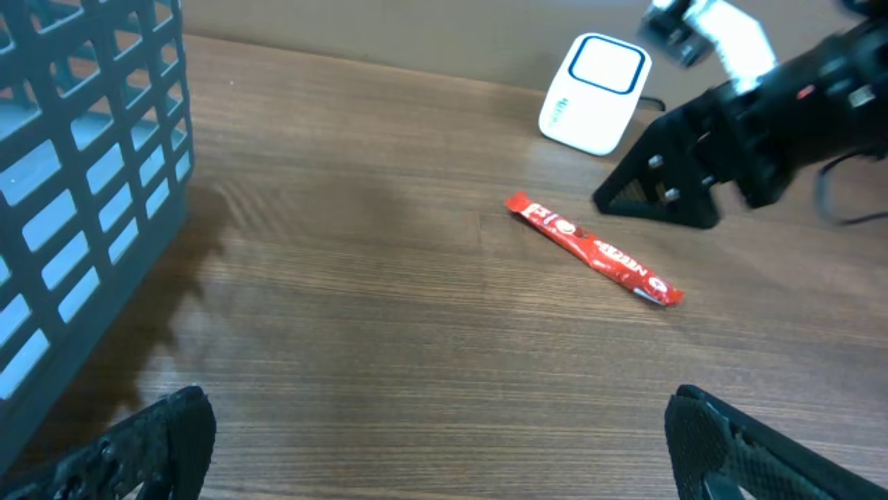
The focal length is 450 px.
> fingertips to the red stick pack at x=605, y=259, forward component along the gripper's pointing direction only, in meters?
0.247 meters
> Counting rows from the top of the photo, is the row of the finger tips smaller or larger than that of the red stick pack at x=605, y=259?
larger
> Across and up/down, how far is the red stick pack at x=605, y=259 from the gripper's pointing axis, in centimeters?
right 12.6 centimeters, down 9.0 centimeters
